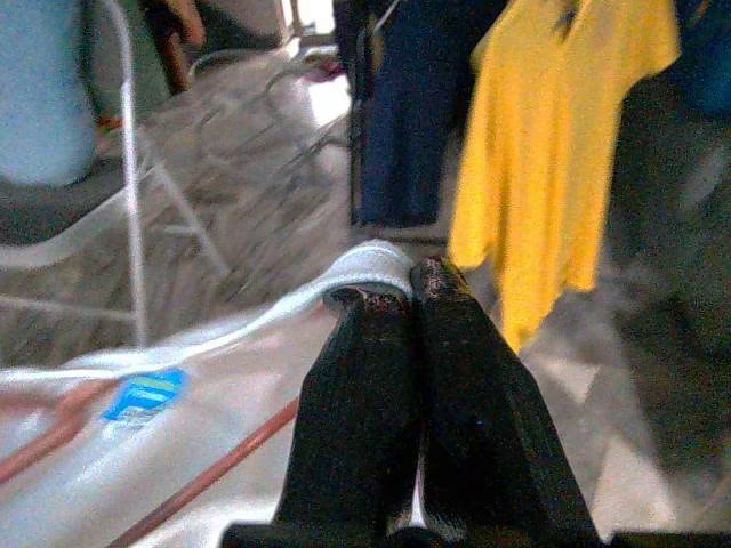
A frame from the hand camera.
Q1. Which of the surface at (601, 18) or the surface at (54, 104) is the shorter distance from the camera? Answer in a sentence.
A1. Pretty sure it's the surface at (601, 18).

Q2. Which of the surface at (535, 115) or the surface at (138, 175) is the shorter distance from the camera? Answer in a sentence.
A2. Pretty sure it's the surface at (535, 115).

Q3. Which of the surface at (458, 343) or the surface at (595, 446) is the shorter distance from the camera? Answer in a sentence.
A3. Pretty sure it's the surface at (458, 343).

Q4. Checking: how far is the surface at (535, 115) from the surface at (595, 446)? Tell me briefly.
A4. About 0.60 m.

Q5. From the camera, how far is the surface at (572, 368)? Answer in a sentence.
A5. The camera is 0.95 m from the surface at (572, 368).

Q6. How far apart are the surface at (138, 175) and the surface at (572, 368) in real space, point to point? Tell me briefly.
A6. 0.95 m or so.

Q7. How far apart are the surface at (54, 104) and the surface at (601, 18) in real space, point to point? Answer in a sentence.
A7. That's roughly 0.90 m.

